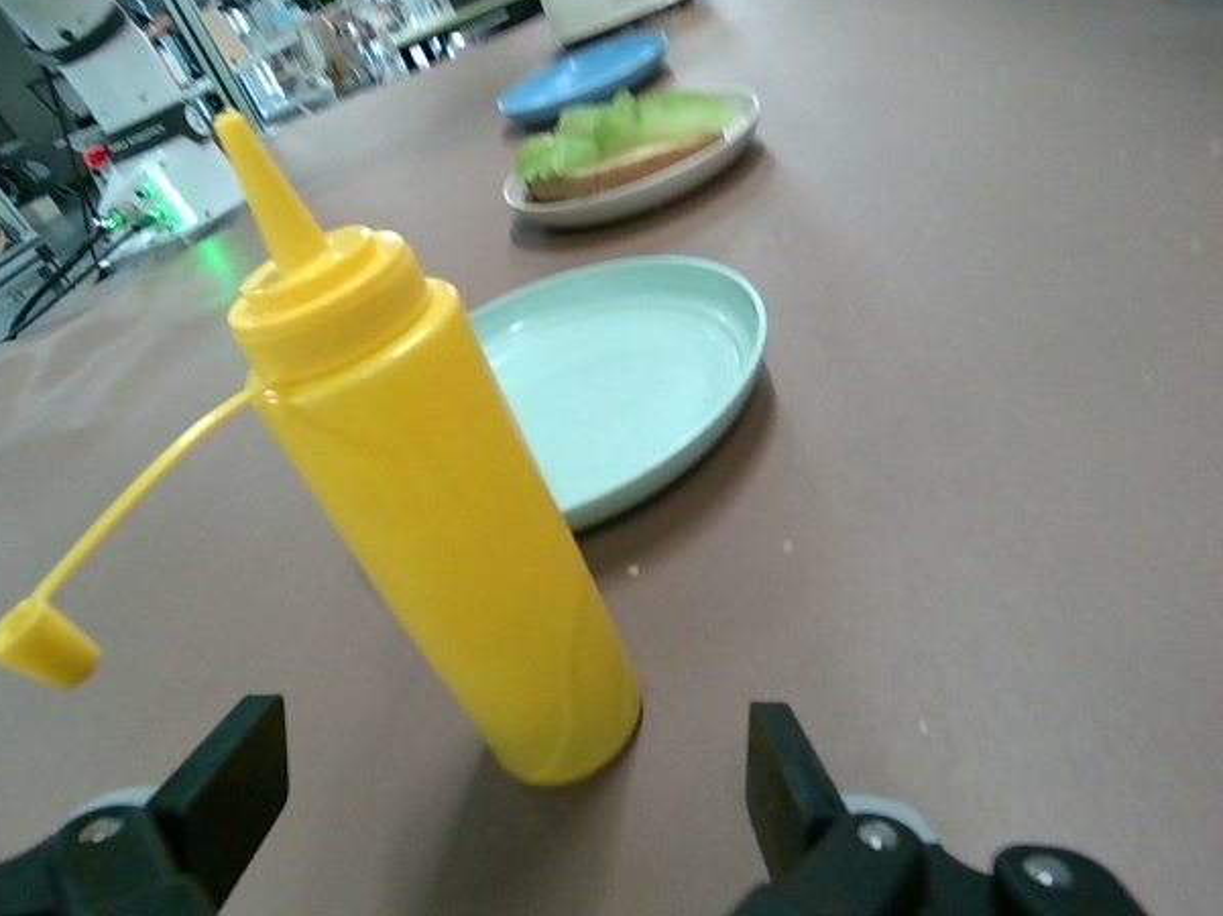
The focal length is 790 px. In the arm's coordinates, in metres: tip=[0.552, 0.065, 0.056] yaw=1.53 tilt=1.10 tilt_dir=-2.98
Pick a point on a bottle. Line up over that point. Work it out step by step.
Bottle: at (383, 406)
Going straight down, the gripper lands at: (619, 848)
Error right in the picture ≈ 0.000 m
Error up in the picture ≈ 0.023 m
Picture right, in the arm's axes = (cos(yaw), sin(yaw)) = (cos(1.53), sin(1.53)) = (0.041, 0.999)
Picture up, in the arm's axes = (-sin(yaw), cos(yaw)) = (-0.999, 0.041)
Move = error right · picture right + error up · picture up = 0.000 · (0.041, 0.999) + 0.023 · (-0.999, 0.041) = (-0.023, 0.001) m
Target = tip + move = (0.552, 0.065) + (-0.023, 0.001) = (0.529, 0.066) m
Distance to move = √((-0.023)² + 0.001²) = 0.023 m
Lined up already (within 0.02 m)? 0.023 ≥ 0.02, so no
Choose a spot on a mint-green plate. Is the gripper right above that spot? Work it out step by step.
Mint-green plate: at (623, 361)
Going straight down, the gripper lands at: (619, 848)
Error right in the picture ≈ 0.016 m
Error up in the picture ≈ 0.227 m
Picture right, in the arm's axes = (cos(yaw), sin(yaw)) = (cos(1.53), sin(1.53)) = (0.041, 0.999)
Picture up, in the arm's axes = (-sin(yaw), cos(yaw)) = (-0.999, 0.041)
Move = error right · picture right + error up · picture up = 0.016 · (0.041, 0.999) + 0.227 · (-0.999, 0.041) = (-0.226, 0.025) m
Target = tip + move = (0.552, 0.065) + (-0.226, 0.025) = (0.326, 0.090) m
Distance to move = √((-0.226)² + 0.025²) = 0.227 m
Lined up (within 0.02 m)? 0.227 ≥ 0.02, so no
